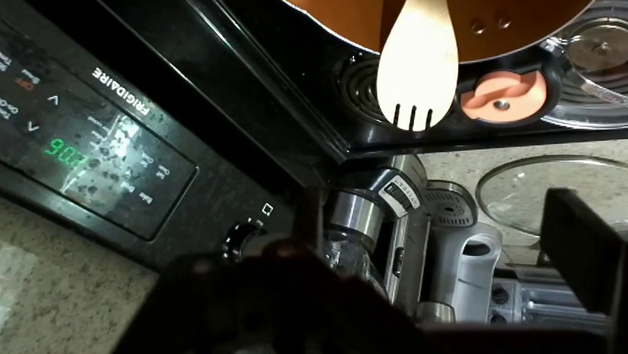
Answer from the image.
(1) Can the camera see the wooden spatula right now? (Y/N)
Solution: Y.
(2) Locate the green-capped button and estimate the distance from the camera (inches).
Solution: No green-capped button in this image.
(3) Give me the direct distance from the point at <545, 183> to the point at <389, 25>.
Solution: 22.9in.
